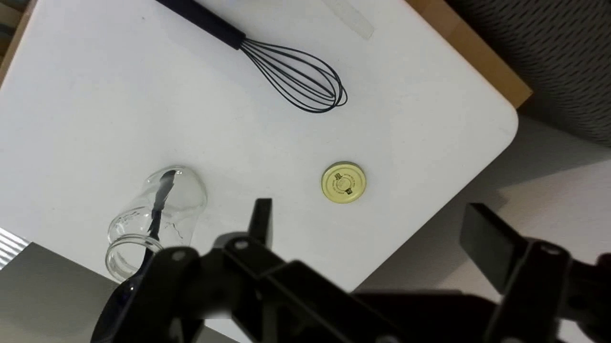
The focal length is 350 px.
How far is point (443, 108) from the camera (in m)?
0.486
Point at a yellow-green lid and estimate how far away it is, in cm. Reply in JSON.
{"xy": [344, 182], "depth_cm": 52.0}
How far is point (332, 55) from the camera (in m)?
0.450
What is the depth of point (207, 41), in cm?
43.7
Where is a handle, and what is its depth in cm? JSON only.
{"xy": [200, 17], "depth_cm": 41.5}
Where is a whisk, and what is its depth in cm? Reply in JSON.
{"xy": [304, 79], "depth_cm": 46.2}
